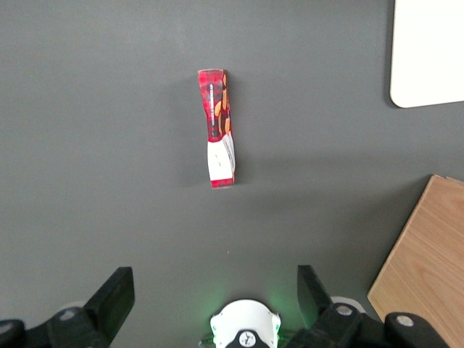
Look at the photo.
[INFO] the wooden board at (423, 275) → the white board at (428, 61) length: 43 centimeters
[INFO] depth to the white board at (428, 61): 55 centimeters
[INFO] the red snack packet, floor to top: 8 centimeters
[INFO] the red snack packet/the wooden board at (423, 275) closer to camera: The red snack packet
